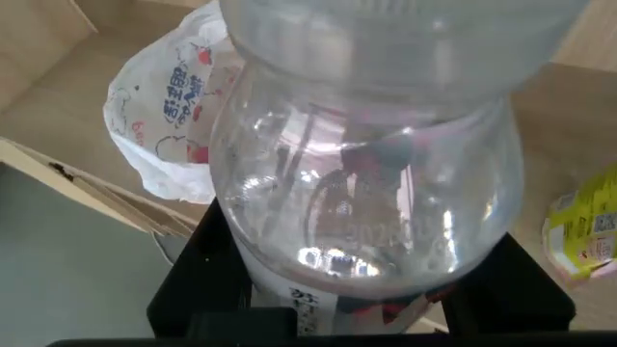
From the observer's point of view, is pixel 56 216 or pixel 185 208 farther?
pixel 56 216

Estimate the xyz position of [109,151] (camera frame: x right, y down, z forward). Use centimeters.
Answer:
(-36.4, -3.3, 57.3)

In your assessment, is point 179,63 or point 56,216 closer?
point 179,63

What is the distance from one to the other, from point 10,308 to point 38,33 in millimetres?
1084

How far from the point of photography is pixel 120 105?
1.342 ft

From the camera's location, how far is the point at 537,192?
1.431 ft

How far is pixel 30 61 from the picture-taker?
68.5 centimetres

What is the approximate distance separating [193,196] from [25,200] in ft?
4.97

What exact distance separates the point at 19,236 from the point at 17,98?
93.8cm

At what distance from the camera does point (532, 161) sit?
460mm

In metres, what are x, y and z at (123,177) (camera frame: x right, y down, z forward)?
(-0.316, 0.014, 0.536)

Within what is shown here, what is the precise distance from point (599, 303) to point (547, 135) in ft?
0.81

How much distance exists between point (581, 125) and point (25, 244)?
1820mm

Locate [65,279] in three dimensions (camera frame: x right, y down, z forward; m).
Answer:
(-0.925, 0.421, 1.178)

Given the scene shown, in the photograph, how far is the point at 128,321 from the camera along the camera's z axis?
42.21 inches

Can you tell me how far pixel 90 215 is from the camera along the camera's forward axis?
1.29m

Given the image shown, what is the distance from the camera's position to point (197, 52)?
1.593ft

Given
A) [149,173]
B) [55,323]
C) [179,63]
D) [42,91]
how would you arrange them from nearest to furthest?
[149,173], [179,63], [42,91], [55,323]

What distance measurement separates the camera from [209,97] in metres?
0.49

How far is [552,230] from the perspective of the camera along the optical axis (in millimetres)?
390

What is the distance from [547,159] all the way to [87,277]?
4.763 ft

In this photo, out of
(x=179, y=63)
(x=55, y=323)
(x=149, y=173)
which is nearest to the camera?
(x=149, y=173)

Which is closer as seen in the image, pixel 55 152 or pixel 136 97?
pixel 136 97
